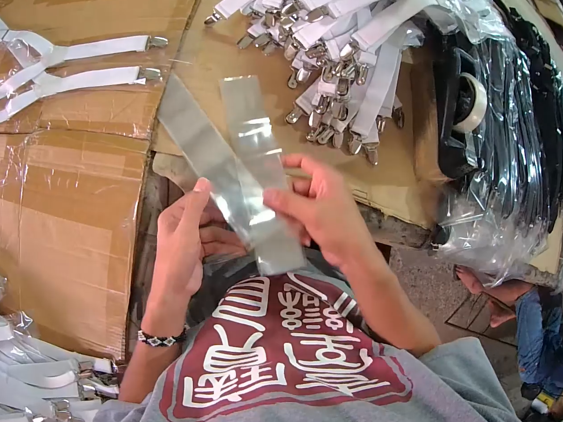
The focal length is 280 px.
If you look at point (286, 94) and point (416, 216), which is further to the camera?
point (416, 216)

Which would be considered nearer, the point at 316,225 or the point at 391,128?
the point at 316,225

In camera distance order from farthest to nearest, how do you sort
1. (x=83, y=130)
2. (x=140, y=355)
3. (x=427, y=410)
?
(x=83, y=130), (x=140, y=355), (x=427, y=410)

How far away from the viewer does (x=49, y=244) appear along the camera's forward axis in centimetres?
28.4

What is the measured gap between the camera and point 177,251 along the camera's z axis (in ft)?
0.844

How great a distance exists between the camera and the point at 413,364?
0.804 ft

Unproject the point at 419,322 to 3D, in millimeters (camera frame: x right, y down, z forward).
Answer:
(188, 140, 308)

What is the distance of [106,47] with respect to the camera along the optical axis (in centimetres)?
28.3

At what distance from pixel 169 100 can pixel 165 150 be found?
6.8 cm

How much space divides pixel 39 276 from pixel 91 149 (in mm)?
211

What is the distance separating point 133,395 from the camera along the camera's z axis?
253mm

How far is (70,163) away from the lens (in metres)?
0.286

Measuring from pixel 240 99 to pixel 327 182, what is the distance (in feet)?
0.508

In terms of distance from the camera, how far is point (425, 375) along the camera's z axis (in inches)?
8.67

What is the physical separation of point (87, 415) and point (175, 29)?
0.594 m

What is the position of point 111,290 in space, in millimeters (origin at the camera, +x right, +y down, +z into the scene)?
(-223, 106, 303)

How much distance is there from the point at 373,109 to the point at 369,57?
71 mm

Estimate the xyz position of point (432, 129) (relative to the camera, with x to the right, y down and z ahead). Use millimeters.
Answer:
(228, -121, 353)

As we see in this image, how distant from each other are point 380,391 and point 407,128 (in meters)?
0.365

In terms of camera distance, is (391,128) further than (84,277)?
Yes

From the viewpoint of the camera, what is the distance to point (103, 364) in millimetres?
296

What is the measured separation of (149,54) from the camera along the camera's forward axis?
29.8 centimetres

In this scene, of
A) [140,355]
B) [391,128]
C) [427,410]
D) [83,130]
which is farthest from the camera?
[391,128]
